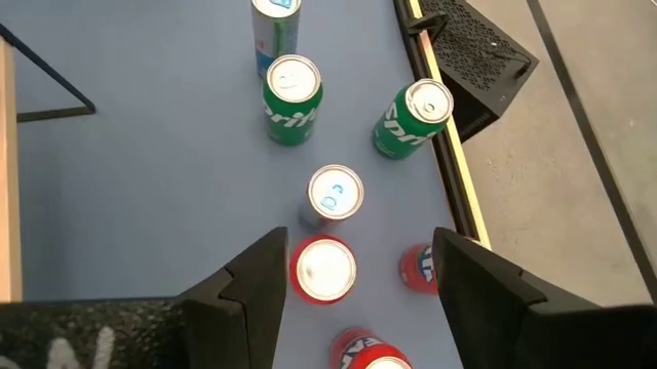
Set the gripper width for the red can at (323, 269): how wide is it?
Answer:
5.9cm.
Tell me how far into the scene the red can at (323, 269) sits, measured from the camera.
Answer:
29.1cm.
